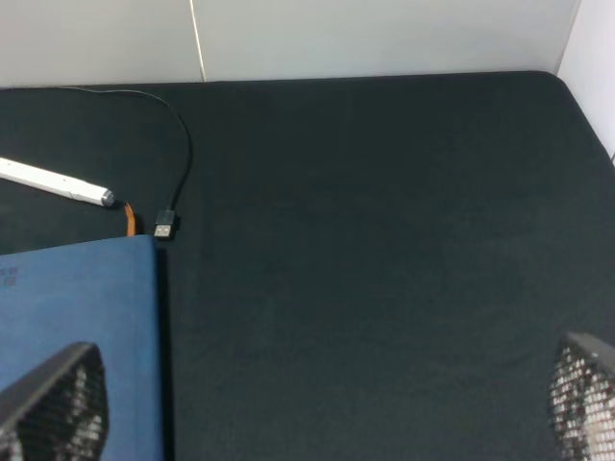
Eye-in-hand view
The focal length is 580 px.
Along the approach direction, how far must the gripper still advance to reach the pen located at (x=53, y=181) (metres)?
About 0.38 m, forward only.
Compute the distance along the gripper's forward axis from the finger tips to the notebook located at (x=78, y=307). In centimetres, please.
About 25 cm, forward only.
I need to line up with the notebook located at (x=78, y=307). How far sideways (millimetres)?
156 mm to the left, approximately.
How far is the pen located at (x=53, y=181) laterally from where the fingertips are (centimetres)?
Maybe 22 cm to the left.
